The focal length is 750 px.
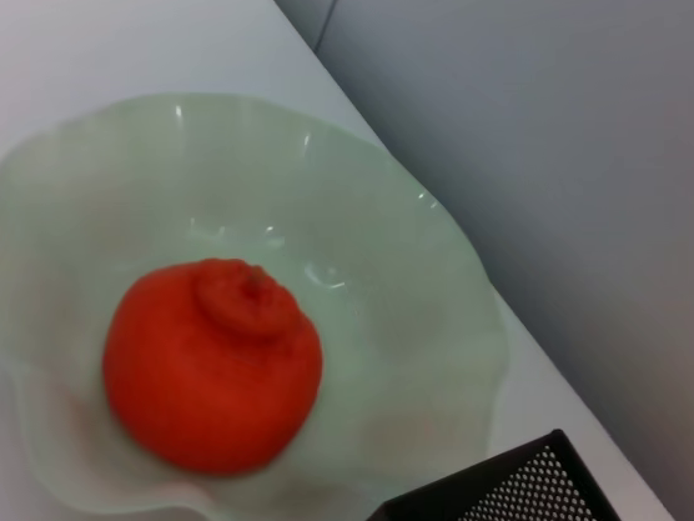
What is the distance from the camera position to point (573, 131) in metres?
0.40

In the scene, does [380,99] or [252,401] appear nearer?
[252,401]

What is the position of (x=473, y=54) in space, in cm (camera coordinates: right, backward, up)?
(7.3, -43.4, 11.8)

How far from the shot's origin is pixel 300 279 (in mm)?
375

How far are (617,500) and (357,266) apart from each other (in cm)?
17.0

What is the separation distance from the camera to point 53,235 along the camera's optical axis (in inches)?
12.06

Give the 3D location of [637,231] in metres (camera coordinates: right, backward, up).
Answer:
(0.149, -0.388, 0.015)

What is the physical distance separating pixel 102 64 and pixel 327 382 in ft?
0.74

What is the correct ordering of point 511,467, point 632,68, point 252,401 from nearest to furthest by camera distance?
point 511,467
point 252,401
point 632,68

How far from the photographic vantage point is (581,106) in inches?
15.33

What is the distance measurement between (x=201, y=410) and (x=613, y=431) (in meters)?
0.27

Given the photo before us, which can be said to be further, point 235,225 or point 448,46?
point 448,46

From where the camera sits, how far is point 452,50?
1.463 feet

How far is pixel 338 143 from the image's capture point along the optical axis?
0.37 meters

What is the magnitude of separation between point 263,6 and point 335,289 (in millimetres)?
241

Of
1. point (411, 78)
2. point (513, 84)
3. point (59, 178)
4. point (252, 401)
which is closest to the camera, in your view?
point (252, 401)

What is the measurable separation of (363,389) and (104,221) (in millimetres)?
137

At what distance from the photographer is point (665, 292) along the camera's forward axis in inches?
15.19

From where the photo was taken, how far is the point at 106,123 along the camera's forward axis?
32.6cm

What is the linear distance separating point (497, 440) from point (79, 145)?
0.23 metres

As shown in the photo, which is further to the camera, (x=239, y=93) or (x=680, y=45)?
(x=239, y=93)

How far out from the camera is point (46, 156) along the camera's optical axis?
30.8cm

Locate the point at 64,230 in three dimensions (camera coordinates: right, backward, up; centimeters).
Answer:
(-11.5, -31.3, 1.2)
